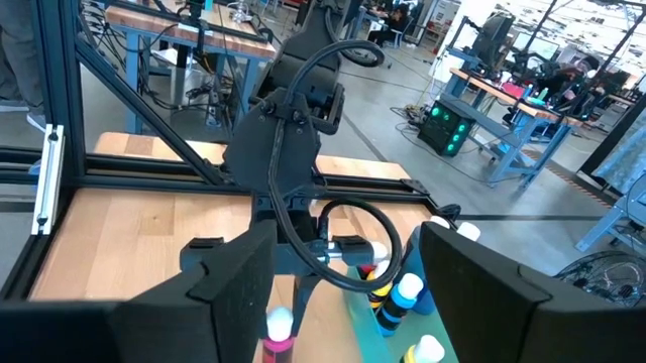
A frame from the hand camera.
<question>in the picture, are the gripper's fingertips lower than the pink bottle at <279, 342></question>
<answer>no</answer>
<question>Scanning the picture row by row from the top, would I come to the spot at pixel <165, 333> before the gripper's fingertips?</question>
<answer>no</answer>
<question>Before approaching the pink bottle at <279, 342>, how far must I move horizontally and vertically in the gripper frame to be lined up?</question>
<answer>5.3 cm left and 21.4 cm down</answer>
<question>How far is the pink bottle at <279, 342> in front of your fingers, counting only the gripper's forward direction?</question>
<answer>15.4 cm</answer>
